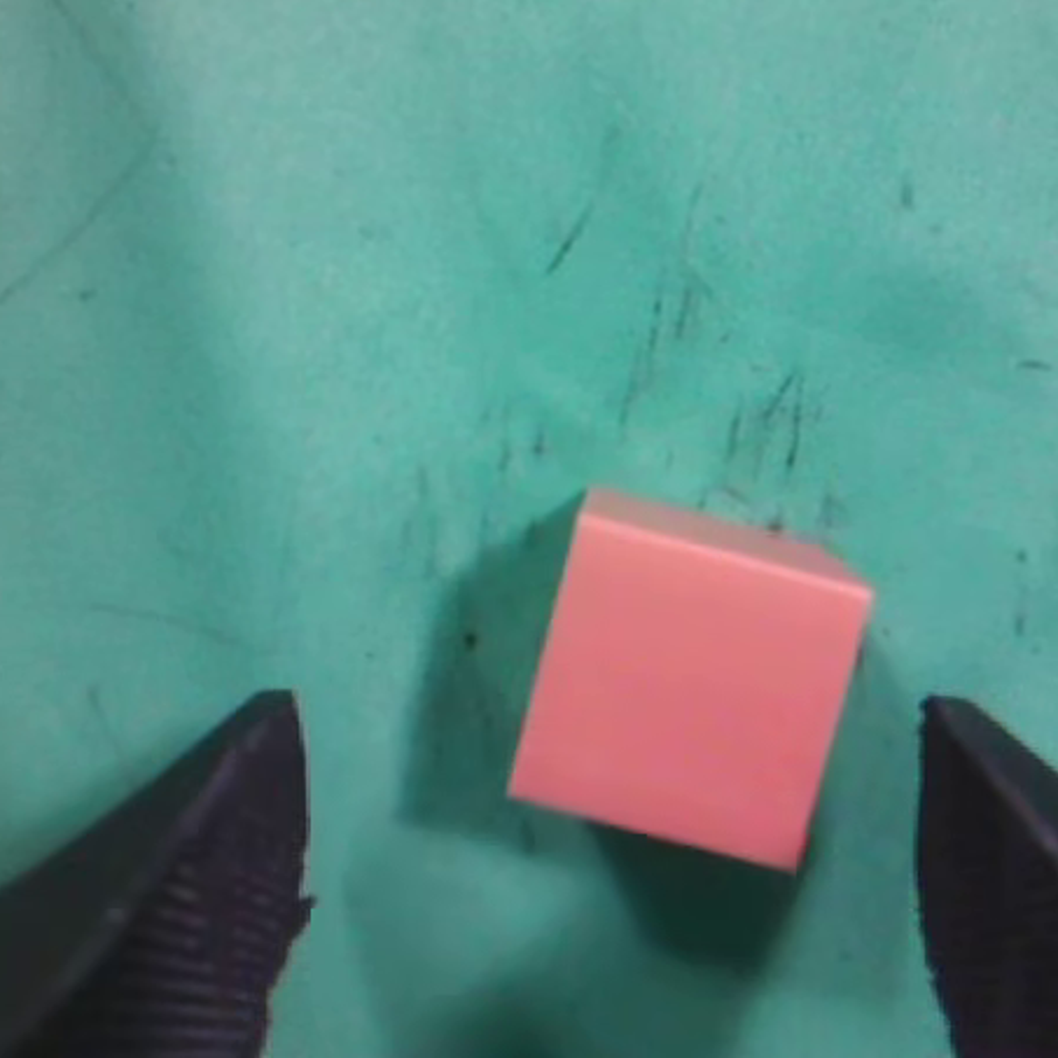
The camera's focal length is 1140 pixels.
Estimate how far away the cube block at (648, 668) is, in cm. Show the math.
True span ≈ 3.2 cm
Edge pixels: (544, 641), (840, 718)
Span in the image = sqrt((840 - 544)^2 + (718 - 641)^2) = 306 px
Distance = focal length * true span / span in the image = 1140 * 3.2 / 306 = 11.9 cm
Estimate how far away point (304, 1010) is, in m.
0.092
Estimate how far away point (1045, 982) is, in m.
0.069
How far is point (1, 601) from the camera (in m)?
0.150
